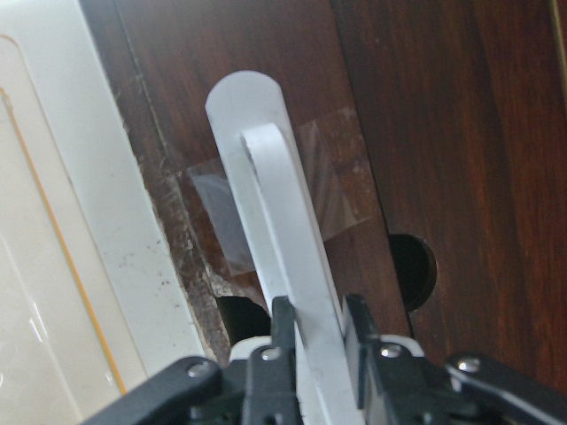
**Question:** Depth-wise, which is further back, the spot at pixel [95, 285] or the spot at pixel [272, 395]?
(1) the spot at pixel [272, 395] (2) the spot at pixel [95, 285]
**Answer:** 2

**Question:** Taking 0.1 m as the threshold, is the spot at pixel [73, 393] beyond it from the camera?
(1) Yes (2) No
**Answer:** 1

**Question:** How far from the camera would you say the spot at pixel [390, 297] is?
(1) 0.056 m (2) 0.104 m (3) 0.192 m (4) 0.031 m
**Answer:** 3

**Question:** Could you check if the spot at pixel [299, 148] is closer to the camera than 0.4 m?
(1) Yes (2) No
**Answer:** 1

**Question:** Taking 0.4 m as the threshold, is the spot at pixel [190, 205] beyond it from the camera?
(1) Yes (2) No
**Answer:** 2

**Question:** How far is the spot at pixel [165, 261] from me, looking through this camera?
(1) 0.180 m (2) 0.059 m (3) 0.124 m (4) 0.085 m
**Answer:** 1

